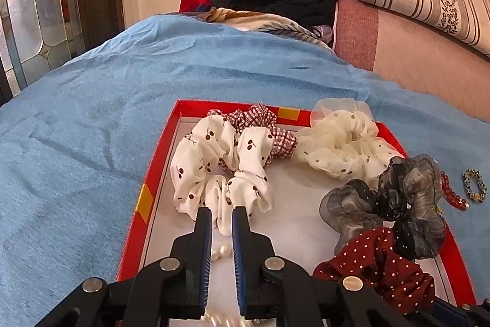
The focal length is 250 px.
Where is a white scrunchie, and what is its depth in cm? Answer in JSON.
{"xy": [212, 143], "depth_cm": 18.8}
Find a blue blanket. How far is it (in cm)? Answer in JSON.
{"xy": [25, 214], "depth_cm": 17.6}
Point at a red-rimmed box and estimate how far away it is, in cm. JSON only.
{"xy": [148, 242], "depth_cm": 17.2}
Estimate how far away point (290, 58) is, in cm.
47.7
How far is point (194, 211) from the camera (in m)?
0.176
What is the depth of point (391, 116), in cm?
34.8
